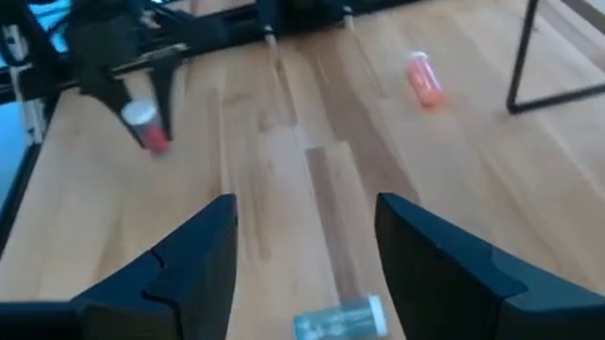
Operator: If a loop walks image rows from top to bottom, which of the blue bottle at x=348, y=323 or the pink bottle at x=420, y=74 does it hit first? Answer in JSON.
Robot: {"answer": "the pink bottle"}
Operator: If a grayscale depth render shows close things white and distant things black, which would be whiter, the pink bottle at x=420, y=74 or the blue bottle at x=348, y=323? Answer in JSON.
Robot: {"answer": "the blue bottle"}
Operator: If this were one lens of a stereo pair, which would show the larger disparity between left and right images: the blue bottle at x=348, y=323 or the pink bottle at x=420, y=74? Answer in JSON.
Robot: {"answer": "the blue bottle"}
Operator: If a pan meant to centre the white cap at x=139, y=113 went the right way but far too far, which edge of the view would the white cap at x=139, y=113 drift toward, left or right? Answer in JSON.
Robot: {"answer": "right"}
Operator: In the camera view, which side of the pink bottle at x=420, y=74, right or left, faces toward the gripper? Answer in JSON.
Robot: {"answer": "left"}
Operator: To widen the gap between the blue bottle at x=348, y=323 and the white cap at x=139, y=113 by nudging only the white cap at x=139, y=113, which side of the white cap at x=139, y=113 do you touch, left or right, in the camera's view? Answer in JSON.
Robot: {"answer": "right"}
